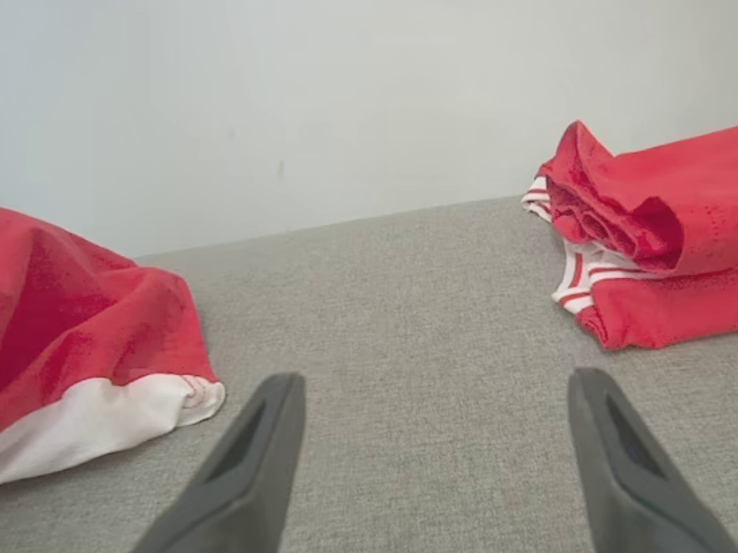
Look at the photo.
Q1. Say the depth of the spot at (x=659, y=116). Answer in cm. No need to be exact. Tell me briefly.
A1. The camera is separated from the spot at (x=659, y=116) by 58 cm.

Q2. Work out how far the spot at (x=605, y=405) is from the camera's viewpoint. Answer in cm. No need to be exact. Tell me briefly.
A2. The range from the camera to the spot at (x=605, y=405) is 10 cm.

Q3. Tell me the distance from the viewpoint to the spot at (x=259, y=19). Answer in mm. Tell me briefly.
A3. The spot at (x=259, y=19) sits 581 mm from the camera.

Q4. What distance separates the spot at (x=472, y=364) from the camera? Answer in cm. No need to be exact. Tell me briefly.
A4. The distance from the camera to the spot at (x=472, y=364) is 27 cm.

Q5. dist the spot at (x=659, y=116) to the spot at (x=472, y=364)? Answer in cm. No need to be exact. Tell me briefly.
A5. As the crow flies, the spot at (x=659, y=116) to the spot at (x=472, y=364) is 42 cm.

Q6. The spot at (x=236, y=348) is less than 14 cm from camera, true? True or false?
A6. False.

